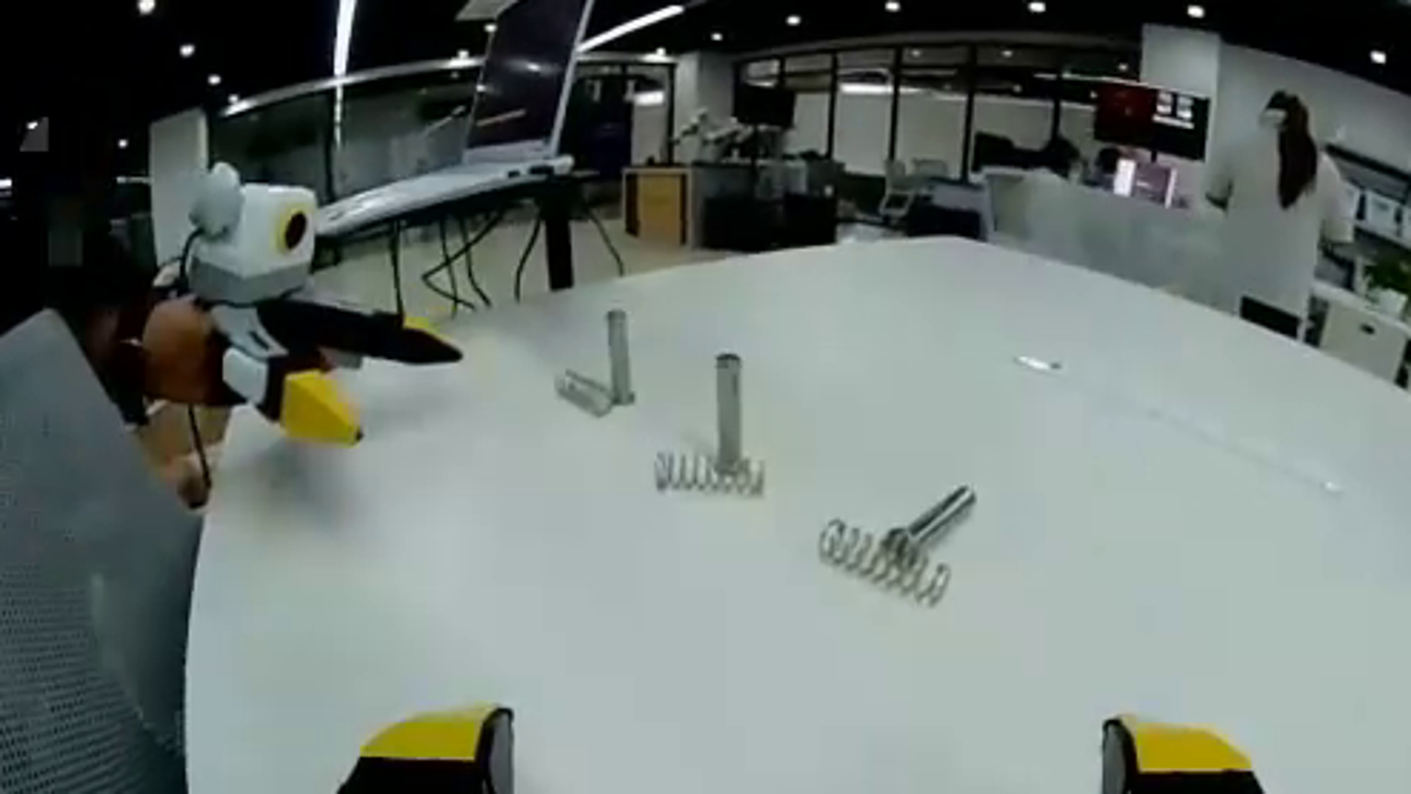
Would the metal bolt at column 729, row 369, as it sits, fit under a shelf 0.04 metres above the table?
No.
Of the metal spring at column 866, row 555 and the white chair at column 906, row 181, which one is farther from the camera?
white chair
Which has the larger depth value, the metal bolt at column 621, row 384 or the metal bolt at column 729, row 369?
metal bolt at column 621, row 384
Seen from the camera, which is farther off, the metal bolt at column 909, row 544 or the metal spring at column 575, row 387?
metal spring
